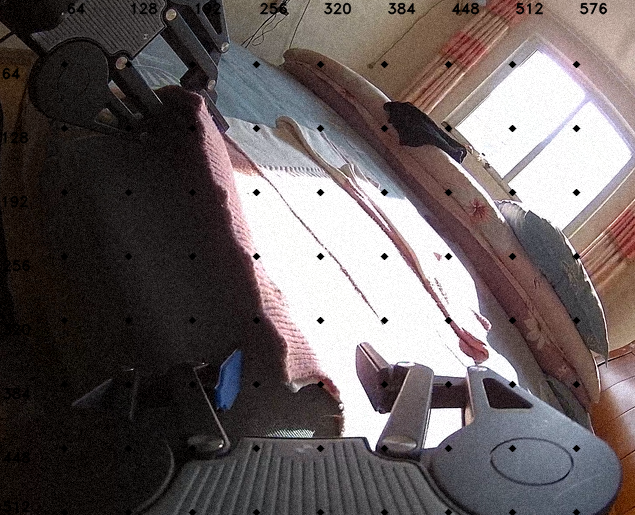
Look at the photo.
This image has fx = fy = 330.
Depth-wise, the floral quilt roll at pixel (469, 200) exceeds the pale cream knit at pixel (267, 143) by 63.5 cm.
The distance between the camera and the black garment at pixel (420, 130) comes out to 104.7 cm.
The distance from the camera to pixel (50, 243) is 12.8 cm.
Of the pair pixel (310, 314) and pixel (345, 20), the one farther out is pixel (345, 20).
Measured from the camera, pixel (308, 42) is 180.5 cm away.
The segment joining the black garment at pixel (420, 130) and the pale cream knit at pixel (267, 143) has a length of 83.0 cm.
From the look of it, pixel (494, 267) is 101.1 cm from the camera.
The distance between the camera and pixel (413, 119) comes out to 104.5 cm.
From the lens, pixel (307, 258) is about 27.7 cm away.
